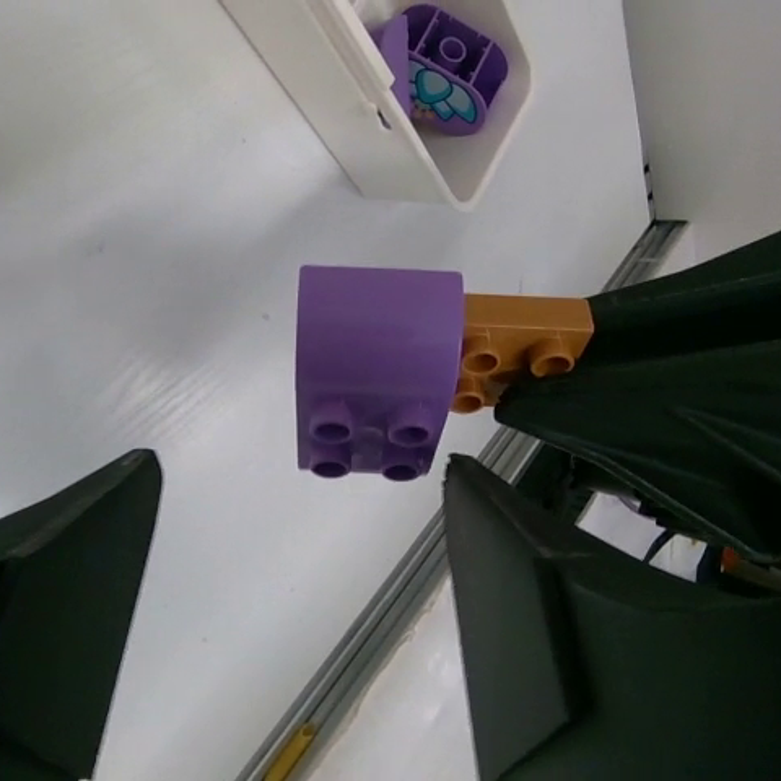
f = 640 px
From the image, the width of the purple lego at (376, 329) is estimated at 1.2in.
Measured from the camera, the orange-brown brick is 5.5in away.
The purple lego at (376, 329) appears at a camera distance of 4.8in.
